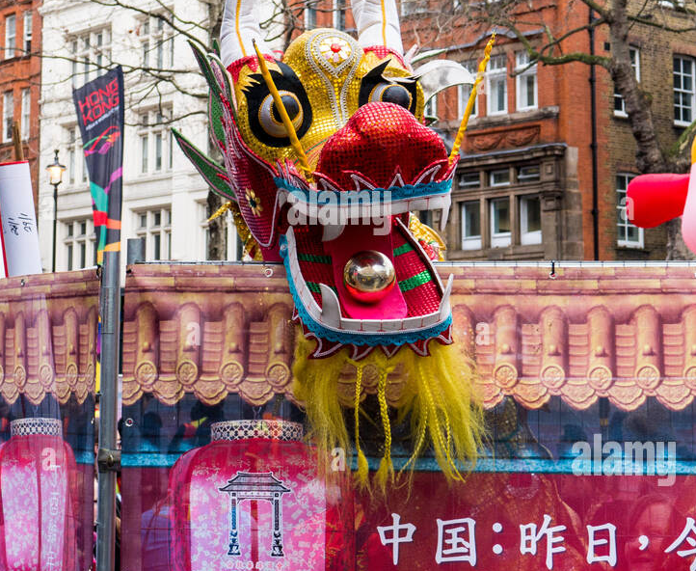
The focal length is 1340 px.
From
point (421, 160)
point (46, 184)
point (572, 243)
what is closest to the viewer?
point (421, 160)

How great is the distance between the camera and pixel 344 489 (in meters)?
4.25

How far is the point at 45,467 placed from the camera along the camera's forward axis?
14.5ft

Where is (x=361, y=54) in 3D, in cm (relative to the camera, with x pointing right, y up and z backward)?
(4, 79, -458)

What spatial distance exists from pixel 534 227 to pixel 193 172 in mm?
10032

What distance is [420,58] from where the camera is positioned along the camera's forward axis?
4.93 meters

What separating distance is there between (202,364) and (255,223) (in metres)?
0.61

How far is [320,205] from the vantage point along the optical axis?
4104 mm

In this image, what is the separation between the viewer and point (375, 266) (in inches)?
162

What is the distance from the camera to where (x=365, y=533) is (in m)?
4.25

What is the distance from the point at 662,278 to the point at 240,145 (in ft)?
4.88

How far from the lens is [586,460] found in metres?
4.26

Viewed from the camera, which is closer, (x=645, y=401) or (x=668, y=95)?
(x=645, y=401)

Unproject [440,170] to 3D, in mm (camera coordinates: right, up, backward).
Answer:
(285, 356, -4128)

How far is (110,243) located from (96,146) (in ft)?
1.04

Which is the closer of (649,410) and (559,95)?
(649,410)

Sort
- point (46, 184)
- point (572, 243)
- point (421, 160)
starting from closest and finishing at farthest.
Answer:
point (421, 160)
point (572, 243)
point (46, 184)

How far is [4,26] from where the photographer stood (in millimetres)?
45451

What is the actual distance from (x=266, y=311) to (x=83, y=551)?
0.95m

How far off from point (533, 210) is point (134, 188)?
42.4 ft

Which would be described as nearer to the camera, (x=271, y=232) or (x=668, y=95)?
(x=271, y=232)

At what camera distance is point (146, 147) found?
1597 inches

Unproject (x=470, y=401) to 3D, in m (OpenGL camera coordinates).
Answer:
(0.39, -0.37, -4.26)
